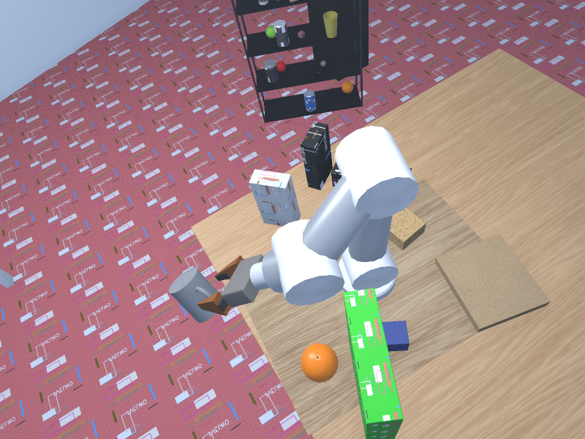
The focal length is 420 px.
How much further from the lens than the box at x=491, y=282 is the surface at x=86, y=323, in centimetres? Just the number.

116.1

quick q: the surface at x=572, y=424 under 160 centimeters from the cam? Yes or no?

Yes

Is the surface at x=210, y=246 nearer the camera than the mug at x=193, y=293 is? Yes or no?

No

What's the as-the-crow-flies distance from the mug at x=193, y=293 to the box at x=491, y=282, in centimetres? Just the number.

64.7

